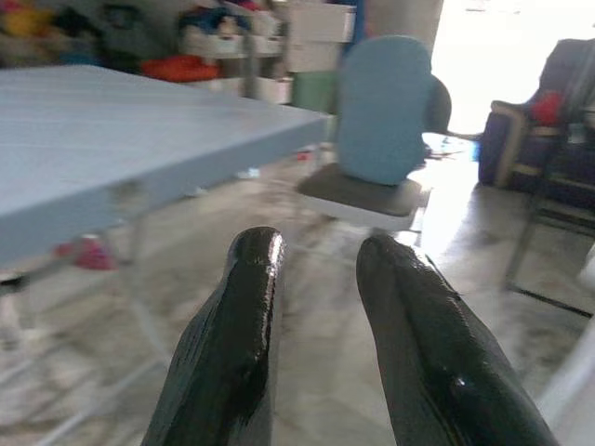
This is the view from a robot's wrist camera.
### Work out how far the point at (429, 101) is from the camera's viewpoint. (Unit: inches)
43.7 inches

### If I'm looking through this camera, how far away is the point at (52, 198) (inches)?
12.4 inches

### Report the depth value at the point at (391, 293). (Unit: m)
0.078 meters

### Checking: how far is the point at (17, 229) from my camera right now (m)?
0.290 meters

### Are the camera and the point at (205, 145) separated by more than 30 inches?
No

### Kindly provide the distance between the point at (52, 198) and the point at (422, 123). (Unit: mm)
1003 millimeters

